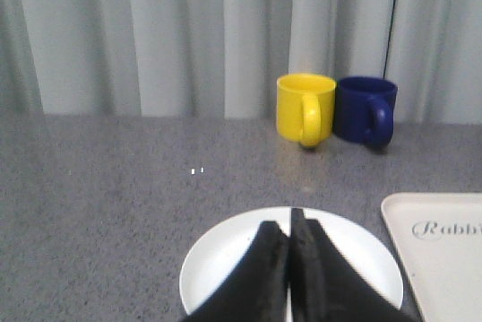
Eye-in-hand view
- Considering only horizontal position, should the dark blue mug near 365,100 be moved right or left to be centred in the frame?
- left
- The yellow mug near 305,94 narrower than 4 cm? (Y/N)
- N
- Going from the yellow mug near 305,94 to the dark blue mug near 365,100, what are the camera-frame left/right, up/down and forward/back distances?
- 8.2 cm to the right, 0.9 cm down and 0.2 cm back
